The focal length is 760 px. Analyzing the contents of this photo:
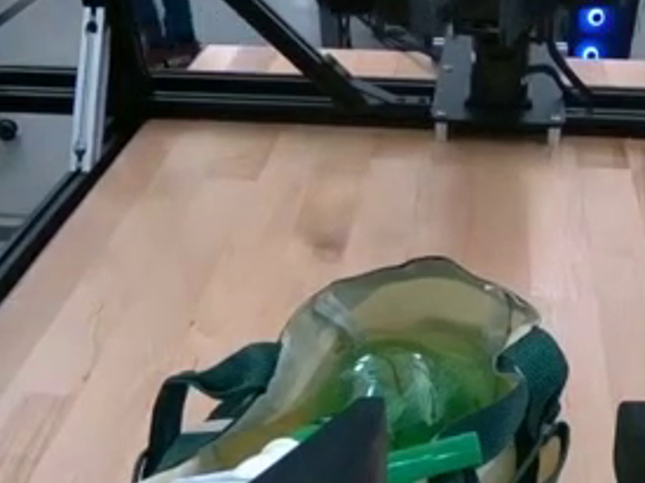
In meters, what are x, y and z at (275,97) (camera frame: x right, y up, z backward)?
(-0.041, 0.138, -0.769)

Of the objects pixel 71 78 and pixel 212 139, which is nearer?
pixel 212 139

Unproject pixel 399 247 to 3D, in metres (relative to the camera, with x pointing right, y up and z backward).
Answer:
(0.061, -0.005, -0.583)

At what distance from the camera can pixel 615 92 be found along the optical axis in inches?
28.49

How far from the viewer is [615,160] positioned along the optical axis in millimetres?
664

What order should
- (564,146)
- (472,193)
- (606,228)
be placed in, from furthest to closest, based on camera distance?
(564,146), (472,193), (606,228)

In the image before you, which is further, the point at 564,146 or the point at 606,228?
the point at 564,146

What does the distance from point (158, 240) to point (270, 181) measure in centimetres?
11.3

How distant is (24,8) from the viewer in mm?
3229

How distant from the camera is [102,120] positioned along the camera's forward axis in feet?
2.398

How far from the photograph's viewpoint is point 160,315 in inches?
21.33

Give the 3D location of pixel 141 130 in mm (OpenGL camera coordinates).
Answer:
(-166, 103, -767)

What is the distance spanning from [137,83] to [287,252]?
0.280 metres

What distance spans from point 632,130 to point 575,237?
18.4 centimetres

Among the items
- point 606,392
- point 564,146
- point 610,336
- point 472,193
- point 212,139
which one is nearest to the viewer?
point 606,392

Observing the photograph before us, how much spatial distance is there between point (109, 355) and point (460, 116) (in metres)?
0.378

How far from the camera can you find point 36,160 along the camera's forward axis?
2.409 m

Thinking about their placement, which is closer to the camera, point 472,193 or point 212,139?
point 472,193

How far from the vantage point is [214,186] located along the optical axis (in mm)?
674

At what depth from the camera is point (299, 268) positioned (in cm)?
57.1

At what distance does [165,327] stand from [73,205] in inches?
7.46

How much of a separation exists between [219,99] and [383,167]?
7.46 inches

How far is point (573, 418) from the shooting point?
429mm
